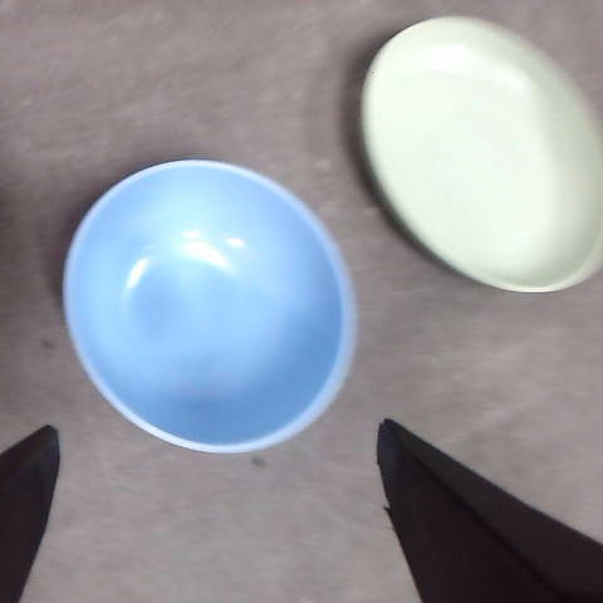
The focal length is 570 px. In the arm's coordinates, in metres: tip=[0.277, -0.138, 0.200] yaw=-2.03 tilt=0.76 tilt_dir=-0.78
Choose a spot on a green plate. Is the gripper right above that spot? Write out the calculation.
Green plate: pixel (485, 145)
Where the gripper would land: (123, 481)
Error right in the image ≈ 0.240 m
Error up in the image ≈ 0.227 m
Image right, in the arm's axes = (cos(yaw), sin(yaw)) = (cos(-2.03), sin(-2.03)) = (-0.443, -0.896)
Image up, in the arm's axes = (-sin(yaw), cos(yaw)) = (0.896, -0.443)
Move = error right * image right + error up * image up = 0.240 * (-0.443, -0.896) + 0.227 * (0.896, -0.443) = (0.097, -0.316) m
Goal = tip + move = (0.277, -0.138) + (0.097, -0.316) = (0.374, -0.454) m
Length of the move = sqrt(0.097^2 + (-0.316)^2) = 0.331 m
Lined up (within 0.02 m)? 0.331 >= 0.02, so no
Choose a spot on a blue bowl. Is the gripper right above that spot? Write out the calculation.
Blue bowl: pixel (209, 304)
Where the gripper would land: (123, 481)
Error right in the image ≈ 0.039 m
Error up in the image ≈ 0.090 m
Image right, in the arm's axes = (cos(yaw), sin(yaw)) = (cos(-2.03), sin(-2.03)) = (-0.443, -0.896)
Image up, in the arm's axes = (-sin(yaw), cos(yaw)) = (0.896, -0.443)
Move = error right * image right + error up * image up = 0.039 * (-0.443, -0.896) + 0.090 * (0.896, -0.443) = (0.063, -0.075) m
Goal = tip + move = (0.277, -0.138) + (0.063, -0.075) = (0.340, -0.213) m
Length of the move = sqrt(0.063^2 + (-0.075)^2) = 0.098 m
Lined up (within 0.02 m)? 0.098 >= 0.02, so no
